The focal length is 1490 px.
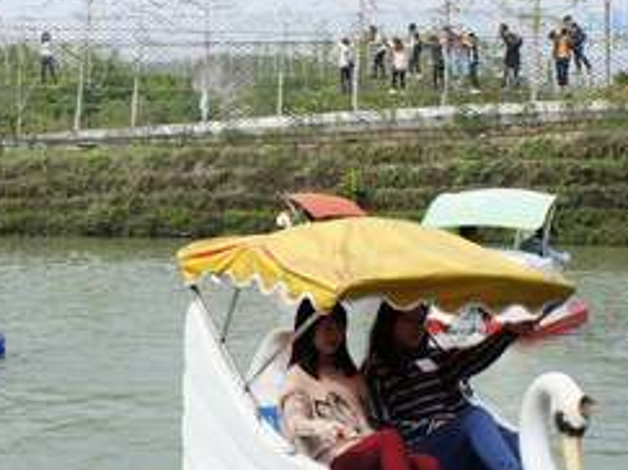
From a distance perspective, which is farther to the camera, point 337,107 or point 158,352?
point 337,107

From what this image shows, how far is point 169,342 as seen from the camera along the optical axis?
1919cm

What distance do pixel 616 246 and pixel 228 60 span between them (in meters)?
23.5

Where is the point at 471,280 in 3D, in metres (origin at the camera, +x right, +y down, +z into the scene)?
(0.74, 0.21, 7.07)

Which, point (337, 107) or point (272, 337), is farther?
point (337, 107)

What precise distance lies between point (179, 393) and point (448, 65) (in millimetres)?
36351

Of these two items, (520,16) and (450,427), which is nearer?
(450,427)

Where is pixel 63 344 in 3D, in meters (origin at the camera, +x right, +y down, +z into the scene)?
(-3.22, 1.41, 18.98)

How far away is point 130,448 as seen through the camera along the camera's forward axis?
12.4 meters

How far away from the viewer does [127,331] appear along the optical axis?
66.6 ft

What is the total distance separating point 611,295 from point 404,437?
1794 cm

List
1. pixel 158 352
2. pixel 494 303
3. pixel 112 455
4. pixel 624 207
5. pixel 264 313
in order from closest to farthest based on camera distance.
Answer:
pixel 494 303 < pixel 112 455 < pixel 158 352 < pixel 264 313 < pixel 624 207

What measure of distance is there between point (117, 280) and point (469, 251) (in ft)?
73.0

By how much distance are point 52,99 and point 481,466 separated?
184ft

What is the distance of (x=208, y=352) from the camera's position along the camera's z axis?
26.1 feet

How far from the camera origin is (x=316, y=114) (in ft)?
164

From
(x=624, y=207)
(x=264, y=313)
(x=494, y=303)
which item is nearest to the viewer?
(x=494, y=303)

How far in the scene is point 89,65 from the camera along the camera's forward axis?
6187 cm

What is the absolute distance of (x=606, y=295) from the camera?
989 inches

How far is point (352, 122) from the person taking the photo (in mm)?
48355

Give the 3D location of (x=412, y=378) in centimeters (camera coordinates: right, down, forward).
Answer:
(51, 74, 777)

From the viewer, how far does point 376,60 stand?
168 feet

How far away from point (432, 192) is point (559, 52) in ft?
24.9
